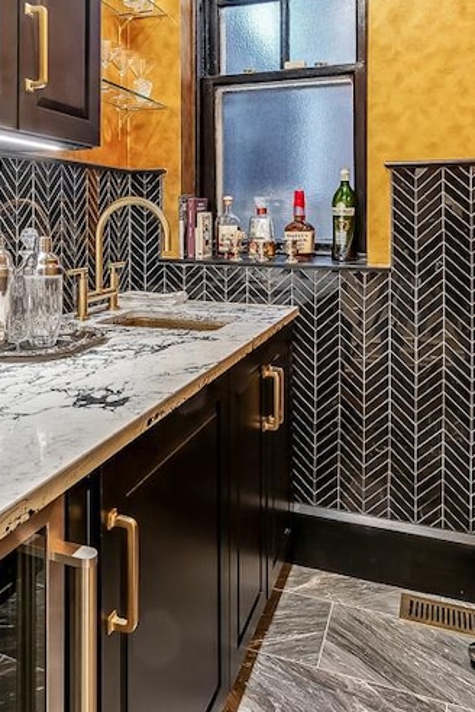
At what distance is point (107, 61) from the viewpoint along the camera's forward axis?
7.10ft

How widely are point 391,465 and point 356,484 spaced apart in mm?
143

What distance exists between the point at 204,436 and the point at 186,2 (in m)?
1.84

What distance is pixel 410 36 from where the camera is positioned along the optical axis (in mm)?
2121

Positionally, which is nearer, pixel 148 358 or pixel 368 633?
pixel 148 358

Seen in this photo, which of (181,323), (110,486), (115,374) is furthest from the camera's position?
(181,323)

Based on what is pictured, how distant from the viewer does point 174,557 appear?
4.12 ft

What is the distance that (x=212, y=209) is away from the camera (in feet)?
8.58

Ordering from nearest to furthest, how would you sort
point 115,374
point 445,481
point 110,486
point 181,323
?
point 110,486
point 115,374
point 181,323
point 445,481

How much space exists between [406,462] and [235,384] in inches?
39.8

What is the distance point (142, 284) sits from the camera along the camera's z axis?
8.37ft

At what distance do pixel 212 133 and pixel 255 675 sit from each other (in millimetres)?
1889

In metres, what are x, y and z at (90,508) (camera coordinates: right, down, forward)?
(-0.21, 0.20, 0.92)

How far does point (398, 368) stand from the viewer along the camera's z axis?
2.31 meters

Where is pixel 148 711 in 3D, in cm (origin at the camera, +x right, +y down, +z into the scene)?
(-16, 57, 117)

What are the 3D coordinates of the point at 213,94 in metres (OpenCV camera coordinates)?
(-0.10, -1.10, 2.52)

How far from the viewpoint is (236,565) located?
169 centimetres

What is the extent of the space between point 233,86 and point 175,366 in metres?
1.62

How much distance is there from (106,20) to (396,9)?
3.52 ft

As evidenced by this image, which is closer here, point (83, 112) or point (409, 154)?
point (83, 112)

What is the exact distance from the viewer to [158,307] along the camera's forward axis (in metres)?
2.19

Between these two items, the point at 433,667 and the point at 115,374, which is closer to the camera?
the point at 115,374

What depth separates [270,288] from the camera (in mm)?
2376
